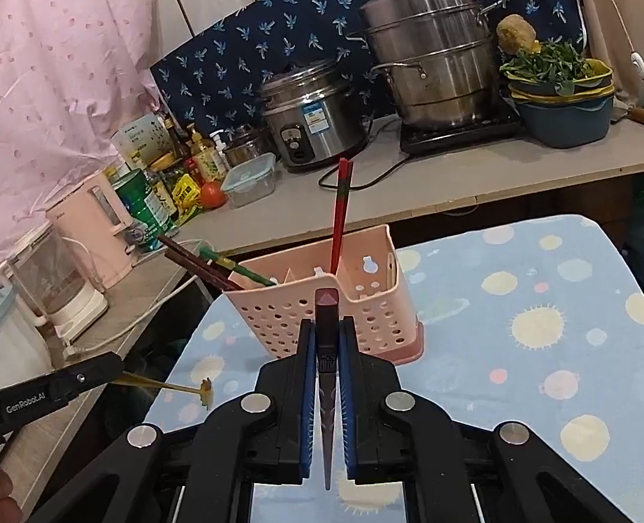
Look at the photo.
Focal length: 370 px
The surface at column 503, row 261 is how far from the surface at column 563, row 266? 8.6 cm
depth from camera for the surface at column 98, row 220 73.2 cm
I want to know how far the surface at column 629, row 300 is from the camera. 30.9 cm
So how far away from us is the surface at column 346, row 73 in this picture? 104.0 cm
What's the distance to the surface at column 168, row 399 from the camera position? 49.5 cm
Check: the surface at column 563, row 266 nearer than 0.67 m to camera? yes
